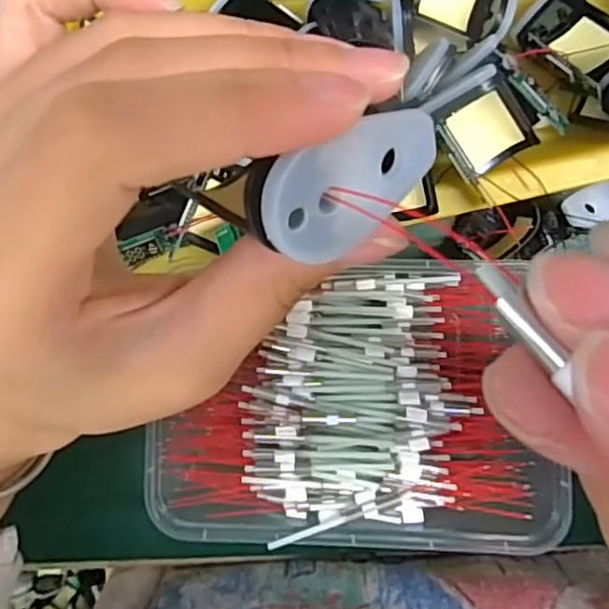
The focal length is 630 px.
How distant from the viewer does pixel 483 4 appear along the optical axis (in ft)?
0.895

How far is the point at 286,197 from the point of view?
0.095 m

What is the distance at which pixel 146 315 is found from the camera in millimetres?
123

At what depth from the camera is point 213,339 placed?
124 mm

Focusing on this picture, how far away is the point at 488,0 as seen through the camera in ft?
0.886

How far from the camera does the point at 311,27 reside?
27.0 cm
